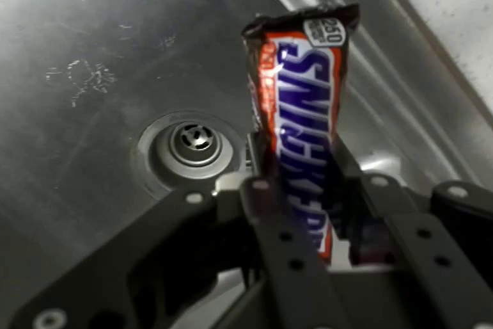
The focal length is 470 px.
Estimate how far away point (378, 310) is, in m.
0.08
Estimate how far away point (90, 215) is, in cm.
49.5
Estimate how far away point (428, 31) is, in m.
0.26
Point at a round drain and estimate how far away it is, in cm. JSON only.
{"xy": [188, 141], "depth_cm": 48.0}
